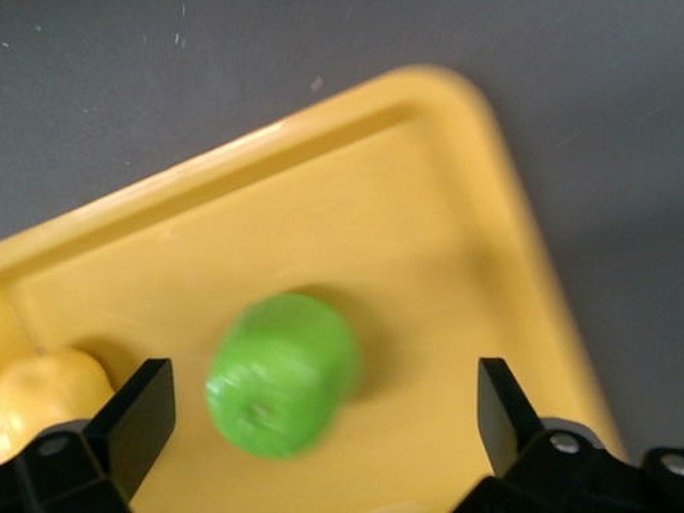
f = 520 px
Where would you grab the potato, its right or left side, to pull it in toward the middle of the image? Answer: right
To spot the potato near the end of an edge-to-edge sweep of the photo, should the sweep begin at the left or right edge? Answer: right
